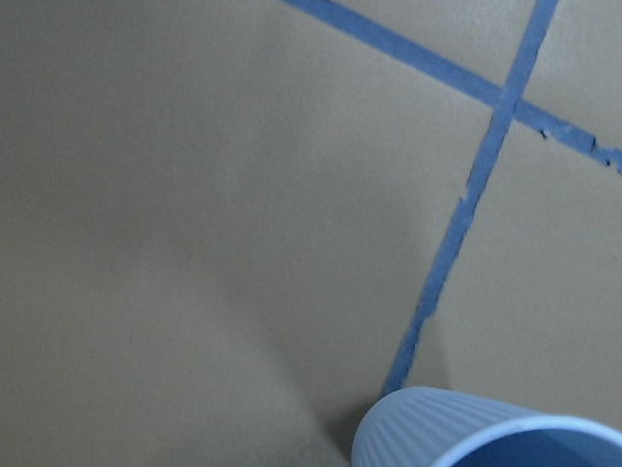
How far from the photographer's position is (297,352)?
0.24 meters

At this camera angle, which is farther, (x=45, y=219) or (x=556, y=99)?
(x=556, y=99)

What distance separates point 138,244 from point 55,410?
0.238 feet

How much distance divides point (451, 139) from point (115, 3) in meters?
0.15

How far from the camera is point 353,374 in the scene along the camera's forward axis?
0.25 m

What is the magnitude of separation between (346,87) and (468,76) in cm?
5.5

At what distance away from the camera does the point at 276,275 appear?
9.47 inches

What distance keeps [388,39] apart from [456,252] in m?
0.10

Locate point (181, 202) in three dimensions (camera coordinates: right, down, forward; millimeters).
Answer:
(-52, -12, 233)

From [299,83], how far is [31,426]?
17.3 cm

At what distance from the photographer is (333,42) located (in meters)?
0.24

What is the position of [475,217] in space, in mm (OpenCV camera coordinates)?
(73, -7, 254)

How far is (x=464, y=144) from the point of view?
0.25 meters

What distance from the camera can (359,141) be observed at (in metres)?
0.24

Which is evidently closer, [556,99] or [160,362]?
[160,362]

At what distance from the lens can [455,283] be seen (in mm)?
254

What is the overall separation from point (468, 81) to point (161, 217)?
143mm

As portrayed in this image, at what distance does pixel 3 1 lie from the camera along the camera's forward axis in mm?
219

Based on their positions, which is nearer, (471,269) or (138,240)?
(138,240)

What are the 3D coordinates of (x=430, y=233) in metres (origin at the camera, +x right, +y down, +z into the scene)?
(0.052, 0.000, 0.251)

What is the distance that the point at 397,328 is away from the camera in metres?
0.25
